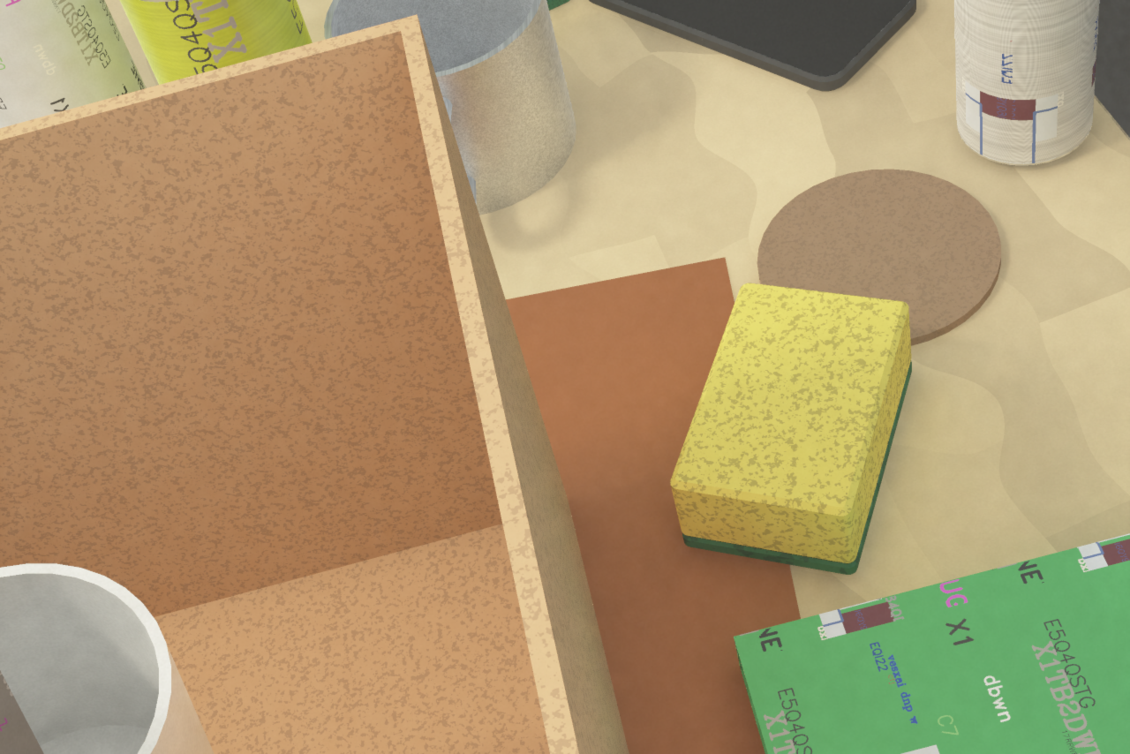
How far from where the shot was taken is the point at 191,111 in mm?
467

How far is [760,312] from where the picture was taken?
0.62m

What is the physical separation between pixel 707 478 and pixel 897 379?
0.08 m

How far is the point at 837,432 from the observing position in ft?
1.90

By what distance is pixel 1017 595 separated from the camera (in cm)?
54.7

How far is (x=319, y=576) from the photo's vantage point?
62.3 cm

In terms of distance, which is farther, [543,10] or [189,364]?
[543,10]

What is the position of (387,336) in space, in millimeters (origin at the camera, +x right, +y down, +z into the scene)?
(-55, -13, 543)

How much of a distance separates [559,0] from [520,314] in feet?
0.64

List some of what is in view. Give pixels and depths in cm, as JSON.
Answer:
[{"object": "sponge", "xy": [794, 427], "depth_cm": 58.4}]

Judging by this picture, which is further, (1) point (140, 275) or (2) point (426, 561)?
(2) point (426, 561)

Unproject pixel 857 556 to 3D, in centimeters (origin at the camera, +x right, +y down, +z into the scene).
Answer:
(9.8, 6.0, 58.4)

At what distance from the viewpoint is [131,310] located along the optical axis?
515 mm

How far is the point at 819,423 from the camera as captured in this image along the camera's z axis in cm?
58.3

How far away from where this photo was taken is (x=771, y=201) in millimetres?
708

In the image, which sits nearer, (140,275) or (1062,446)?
(140,275)

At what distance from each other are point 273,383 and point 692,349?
7.15 inches

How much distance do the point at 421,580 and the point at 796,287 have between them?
0.18 meters
